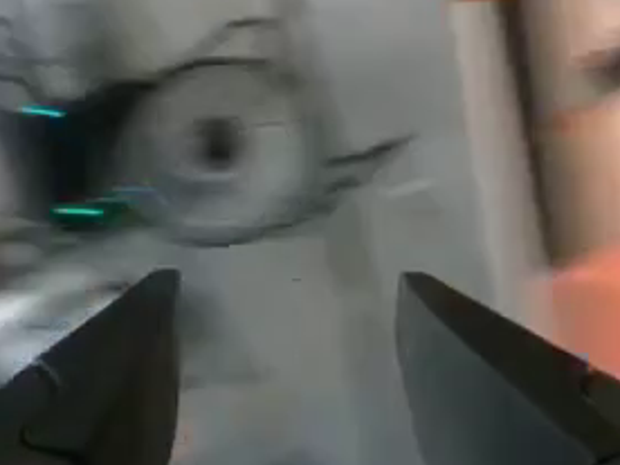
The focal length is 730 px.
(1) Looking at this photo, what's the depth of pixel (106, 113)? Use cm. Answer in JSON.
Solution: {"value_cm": 252}
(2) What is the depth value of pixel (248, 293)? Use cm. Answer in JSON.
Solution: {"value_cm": 272}
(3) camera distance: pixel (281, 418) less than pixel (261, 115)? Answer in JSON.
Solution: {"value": false}
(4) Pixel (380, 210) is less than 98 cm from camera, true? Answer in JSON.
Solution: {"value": false}
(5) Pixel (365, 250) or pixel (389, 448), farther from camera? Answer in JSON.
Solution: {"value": "pixel (389, 448)"}
